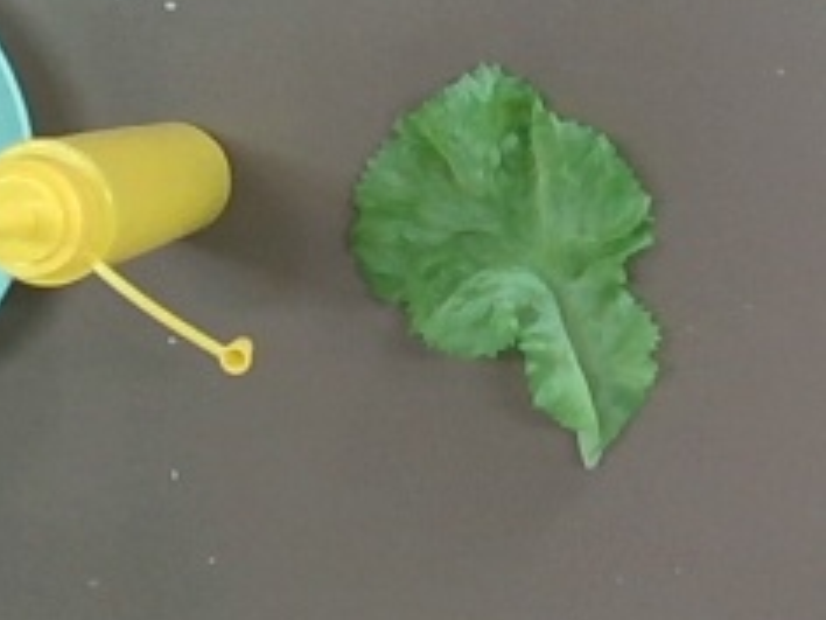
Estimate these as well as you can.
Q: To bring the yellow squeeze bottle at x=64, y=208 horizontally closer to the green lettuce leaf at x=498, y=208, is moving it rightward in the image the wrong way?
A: No.
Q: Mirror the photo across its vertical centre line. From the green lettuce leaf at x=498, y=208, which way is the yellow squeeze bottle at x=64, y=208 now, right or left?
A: Right.
